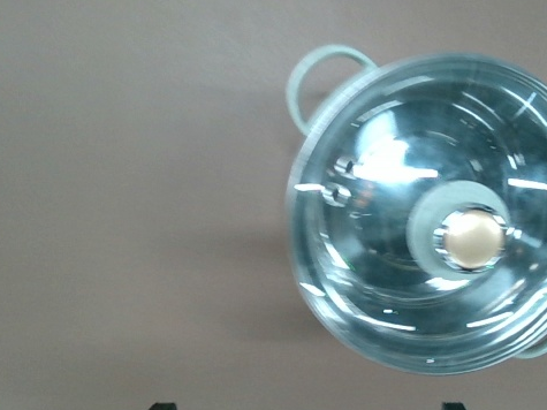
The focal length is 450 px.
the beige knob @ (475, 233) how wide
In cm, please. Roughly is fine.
4 cm
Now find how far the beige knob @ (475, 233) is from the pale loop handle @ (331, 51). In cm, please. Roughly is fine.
16 cm
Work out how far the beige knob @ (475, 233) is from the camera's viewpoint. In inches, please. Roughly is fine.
11 in
